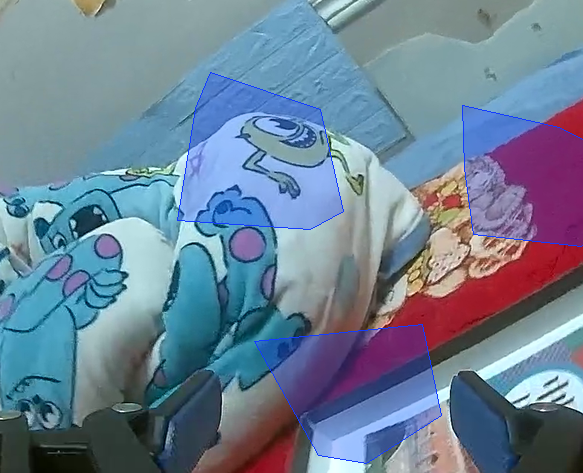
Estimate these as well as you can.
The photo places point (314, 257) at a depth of 20.9 inches.
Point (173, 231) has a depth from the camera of 26.8 inches.
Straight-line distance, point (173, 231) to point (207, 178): 4.2 inches.
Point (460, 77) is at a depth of 44.4 inches.
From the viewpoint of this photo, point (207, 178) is 23.9 inches away.
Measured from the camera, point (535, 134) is 27.0 inches away.
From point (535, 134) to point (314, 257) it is 14.9 inches.
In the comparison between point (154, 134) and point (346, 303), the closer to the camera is point (346, 303).
